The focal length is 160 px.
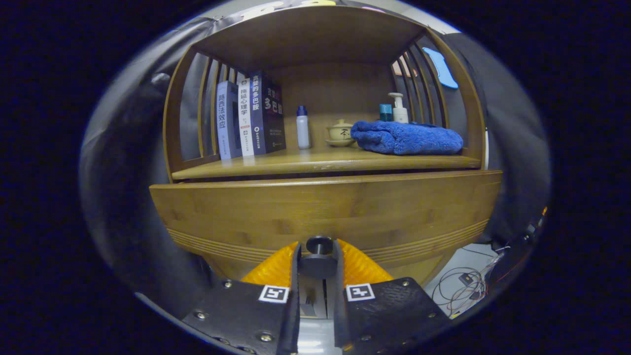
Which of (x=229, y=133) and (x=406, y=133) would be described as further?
(x=229, y=133)

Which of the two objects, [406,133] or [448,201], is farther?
[406,133]

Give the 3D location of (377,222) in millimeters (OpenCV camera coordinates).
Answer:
(56, 42, 143)

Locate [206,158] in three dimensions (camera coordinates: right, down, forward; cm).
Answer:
(-26.2, -7.0, 30.7)

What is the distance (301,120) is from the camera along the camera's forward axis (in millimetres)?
394

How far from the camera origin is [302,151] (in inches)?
14.32

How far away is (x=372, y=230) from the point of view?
0.146m

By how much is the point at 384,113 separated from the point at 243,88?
0.397 meters

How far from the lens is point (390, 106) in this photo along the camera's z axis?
383mm

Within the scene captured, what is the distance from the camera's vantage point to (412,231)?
0.475ft

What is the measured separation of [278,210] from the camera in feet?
0.476

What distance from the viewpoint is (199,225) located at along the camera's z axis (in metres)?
0.167

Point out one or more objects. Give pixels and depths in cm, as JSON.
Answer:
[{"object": "wooden worktop", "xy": [296, 165], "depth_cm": 17.7}, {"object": "folded blue towel", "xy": [406, 138], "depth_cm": 18.5}]

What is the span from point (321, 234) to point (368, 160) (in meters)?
0.106

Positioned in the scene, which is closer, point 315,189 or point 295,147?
point 315,189

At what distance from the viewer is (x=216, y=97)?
0.974 feet

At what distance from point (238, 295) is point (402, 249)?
0.167 meters

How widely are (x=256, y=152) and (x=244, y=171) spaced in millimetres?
212
